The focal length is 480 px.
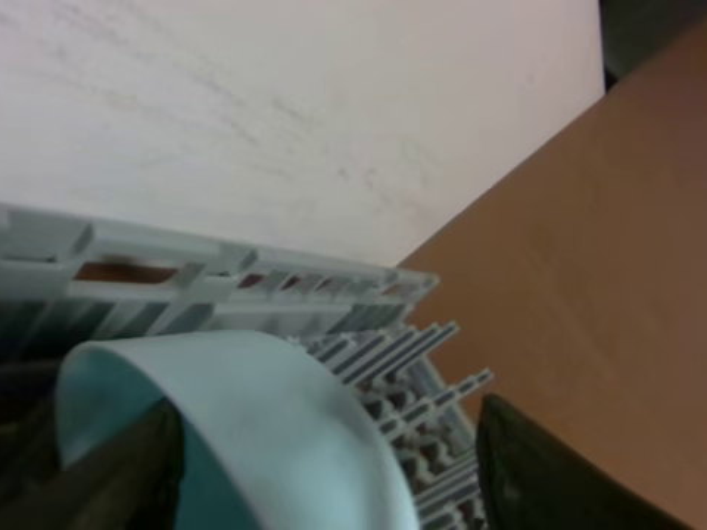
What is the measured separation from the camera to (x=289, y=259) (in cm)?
29.6

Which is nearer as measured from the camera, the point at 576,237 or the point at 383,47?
the point at 383,47

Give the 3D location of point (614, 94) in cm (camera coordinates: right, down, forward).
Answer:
(28.4, -18.6, 53.6)

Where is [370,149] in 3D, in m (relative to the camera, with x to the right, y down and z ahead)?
(0.013, -0.089, 0.369)

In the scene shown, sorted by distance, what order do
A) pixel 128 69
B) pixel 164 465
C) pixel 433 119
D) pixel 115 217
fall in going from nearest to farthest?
pixel 164 465, pixel 128 69, pixel 115 217, pixel 433 119

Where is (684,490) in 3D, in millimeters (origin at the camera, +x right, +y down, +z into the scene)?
(325, 223, 492)

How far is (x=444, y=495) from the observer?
388 millimetres

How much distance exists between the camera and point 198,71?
0.729 feet

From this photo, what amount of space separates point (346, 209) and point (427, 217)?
0.528 ft

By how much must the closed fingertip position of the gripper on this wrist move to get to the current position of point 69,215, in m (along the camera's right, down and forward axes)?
(-0.096, -0.052, 0.072)

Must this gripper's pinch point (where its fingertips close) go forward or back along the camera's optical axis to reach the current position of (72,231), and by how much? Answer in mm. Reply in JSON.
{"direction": "forward", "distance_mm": 75}

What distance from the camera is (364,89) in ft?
1.012

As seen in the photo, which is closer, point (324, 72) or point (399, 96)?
point (324, 72)

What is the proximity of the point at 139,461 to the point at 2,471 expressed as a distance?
146 millimetres

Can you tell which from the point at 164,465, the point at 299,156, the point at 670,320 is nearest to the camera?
the point at 164,465

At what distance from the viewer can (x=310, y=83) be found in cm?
27.4

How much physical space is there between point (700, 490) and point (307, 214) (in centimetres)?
46.7

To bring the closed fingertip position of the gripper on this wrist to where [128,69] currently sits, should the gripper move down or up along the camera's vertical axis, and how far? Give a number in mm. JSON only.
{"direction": "up", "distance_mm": 119}

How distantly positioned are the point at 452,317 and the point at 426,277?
13.4 cm

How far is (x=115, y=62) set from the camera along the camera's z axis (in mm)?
194

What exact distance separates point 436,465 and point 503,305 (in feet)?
0.741

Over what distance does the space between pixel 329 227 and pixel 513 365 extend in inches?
11.35

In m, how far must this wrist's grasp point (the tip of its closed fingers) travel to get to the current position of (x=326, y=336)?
0.326

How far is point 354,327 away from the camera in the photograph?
45.3 centimetres

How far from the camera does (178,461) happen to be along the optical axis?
0.302ft

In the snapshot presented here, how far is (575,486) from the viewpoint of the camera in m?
0.064
